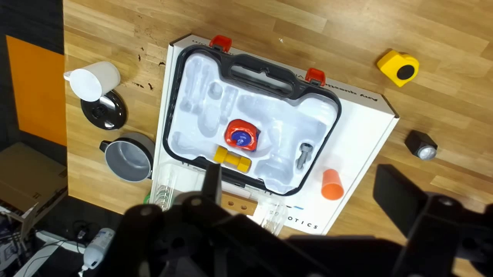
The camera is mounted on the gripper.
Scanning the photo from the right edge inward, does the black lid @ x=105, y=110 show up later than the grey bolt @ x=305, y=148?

Yes

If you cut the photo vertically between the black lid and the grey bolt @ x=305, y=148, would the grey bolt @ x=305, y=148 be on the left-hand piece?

No

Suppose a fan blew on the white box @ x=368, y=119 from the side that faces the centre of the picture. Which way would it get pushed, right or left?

Right

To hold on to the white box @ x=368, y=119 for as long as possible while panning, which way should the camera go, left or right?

Right

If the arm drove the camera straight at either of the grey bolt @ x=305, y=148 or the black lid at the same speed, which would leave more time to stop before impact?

The black lid

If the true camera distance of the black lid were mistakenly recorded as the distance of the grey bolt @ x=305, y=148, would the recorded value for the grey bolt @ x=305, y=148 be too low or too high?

Too high

